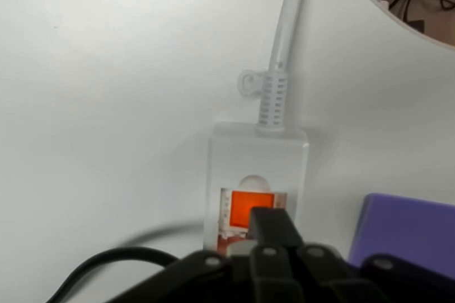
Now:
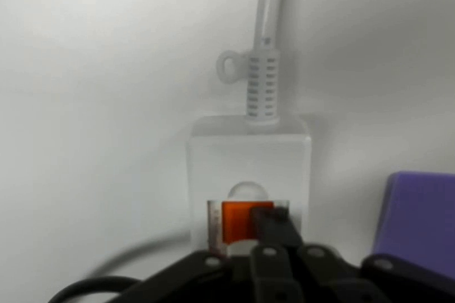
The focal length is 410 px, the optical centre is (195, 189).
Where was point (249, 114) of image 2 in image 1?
[260, 122]
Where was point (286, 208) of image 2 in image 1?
[284, 200]
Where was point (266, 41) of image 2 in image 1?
[279, 64]
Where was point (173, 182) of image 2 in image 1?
[190, 174]
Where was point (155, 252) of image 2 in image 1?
[169, 234]
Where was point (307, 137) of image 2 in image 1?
[306, 143]
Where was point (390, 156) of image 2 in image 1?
[373, 167]
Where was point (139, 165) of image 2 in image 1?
[163, 157]
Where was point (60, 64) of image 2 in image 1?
[107, 67]
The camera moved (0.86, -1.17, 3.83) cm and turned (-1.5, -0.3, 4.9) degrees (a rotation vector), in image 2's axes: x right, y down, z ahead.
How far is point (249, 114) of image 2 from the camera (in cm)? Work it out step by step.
In image 1: (260, 122)
Lens distortion: small
Without the rotation = (260, 122) rotated by (1.5, 0.3, -4.9) degrees = (256, 105)
Shift in y = 105 - 114 = -9 px, too small to triangulate
Depth ~ 17.3 cm
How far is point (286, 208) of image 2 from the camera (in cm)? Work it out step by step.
In image 1: (284, 200)
Lens distortion: small
Without the rotation = (284, 200) rotated by (1.5, 0.3, -4.9) degrees = (286, 182)
Shift in y = 182 - 208 = -26 px
Pixels from centre = 182 - 189 = -7 px
Depth = (focal length * move down - pixels from centre * move ahead) / shift = (410 * (-1.17) - (-7) * 3.83) / (-26) = (-479.7 - (-26.81)) / (-26) = -452.89 / (-26) = 17.4 cm
